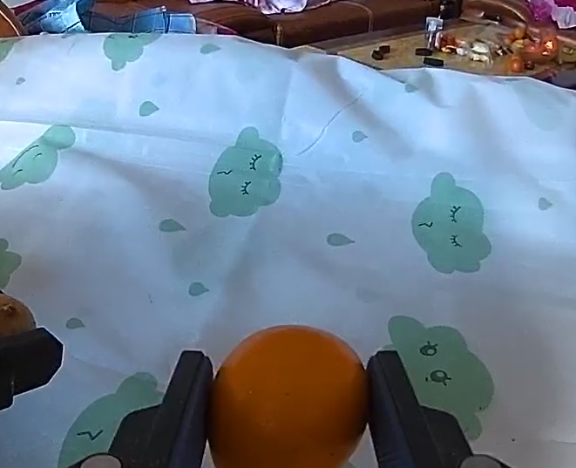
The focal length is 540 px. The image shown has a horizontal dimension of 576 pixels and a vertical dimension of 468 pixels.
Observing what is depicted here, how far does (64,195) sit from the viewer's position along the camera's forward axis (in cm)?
29.7

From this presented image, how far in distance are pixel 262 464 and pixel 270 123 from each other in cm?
24.9

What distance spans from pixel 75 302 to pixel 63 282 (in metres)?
0.017

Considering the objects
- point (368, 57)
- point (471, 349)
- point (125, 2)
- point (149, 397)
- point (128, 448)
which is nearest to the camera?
point (128, 448)

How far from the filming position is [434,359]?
7.93 inches

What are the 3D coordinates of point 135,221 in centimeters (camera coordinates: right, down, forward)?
(-8.0, -0.6, 27.2)

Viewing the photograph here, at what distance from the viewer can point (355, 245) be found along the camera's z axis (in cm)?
26.8

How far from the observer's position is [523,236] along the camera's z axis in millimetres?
274

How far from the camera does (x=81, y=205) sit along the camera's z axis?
0.942 feet

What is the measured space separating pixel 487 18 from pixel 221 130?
3.147 metres

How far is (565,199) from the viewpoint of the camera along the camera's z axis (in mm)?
275

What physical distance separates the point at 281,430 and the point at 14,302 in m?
0.094

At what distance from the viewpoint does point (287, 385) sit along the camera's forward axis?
104mm

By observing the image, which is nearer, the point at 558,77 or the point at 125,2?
the point at 558,77

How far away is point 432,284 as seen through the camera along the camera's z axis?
0.243 meters

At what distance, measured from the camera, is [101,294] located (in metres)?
0.228

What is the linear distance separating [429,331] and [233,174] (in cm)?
15.5

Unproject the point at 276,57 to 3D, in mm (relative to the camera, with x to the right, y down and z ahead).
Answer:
(-7, -115, 336)

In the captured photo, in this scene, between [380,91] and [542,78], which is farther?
[542,78]

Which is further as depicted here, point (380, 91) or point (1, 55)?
point (1, 55)

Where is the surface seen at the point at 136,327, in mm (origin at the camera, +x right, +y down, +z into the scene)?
(-63, 39, 213)

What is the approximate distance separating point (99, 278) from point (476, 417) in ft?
0.564

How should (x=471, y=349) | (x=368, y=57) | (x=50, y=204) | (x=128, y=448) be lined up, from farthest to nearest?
1. (x=368, y=57)
2. (x=50, y=204)
3. (x=471, y=349)
4. (x=128, y=448)
